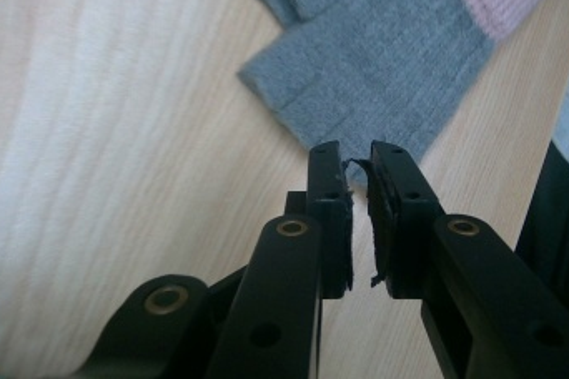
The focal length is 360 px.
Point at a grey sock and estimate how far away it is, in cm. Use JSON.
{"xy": [361, 78], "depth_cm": 18.2}
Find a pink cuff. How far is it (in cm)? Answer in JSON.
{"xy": [501, 0], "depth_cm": 20.7}
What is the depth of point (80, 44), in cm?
15.3
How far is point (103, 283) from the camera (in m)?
0.150
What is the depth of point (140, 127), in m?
0.156
